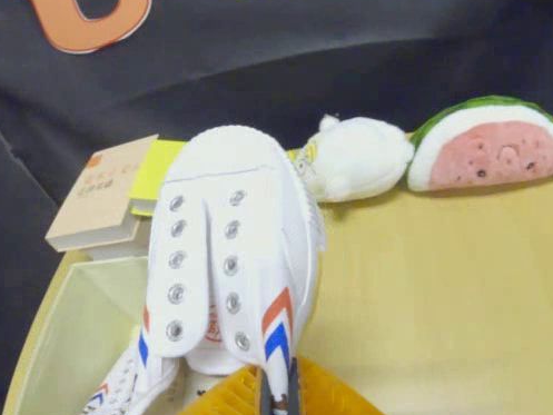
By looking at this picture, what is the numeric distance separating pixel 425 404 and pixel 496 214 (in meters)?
0.33

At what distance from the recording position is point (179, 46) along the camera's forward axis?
62.7 cm

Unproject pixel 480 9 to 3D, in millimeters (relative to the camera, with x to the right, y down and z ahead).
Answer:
(397, -452, 511)

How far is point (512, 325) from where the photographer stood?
325 mm

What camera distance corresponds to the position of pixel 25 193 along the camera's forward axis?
81.9cm

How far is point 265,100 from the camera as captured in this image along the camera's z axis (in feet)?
2.33

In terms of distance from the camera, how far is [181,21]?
590 mm

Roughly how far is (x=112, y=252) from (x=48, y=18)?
23.92 inches

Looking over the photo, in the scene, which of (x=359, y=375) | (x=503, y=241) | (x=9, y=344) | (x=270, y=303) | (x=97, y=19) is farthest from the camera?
(x=9, y=344)

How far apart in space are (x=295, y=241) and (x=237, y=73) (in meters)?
0.62

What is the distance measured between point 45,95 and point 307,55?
0.61 m

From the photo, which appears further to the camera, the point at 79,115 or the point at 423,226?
the point at 79,115

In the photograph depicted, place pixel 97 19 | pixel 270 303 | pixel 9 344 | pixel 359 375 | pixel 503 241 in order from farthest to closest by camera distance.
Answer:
1. pixel 9 344
2. pixel 97 19
3. pixel 503 241
4. pixel 359 375
5. pixel 270 303

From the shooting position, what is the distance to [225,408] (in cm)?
10.0

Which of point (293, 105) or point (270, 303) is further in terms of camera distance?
point (293, 105)

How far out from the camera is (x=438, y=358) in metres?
0.33

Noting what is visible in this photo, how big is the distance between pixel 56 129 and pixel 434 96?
2.899ft

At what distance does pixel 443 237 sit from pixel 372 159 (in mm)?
165

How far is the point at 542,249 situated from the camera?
38.8 cm

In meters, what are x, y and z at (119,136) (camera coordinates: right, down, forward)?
(-0.368, -0.193, 0.771)

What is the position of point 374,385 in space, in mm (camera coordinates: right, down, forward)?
(104, 217, 327)

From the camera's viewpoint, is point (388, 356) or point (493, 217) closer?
point (388, 356)

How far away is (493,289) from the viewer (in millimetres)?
373
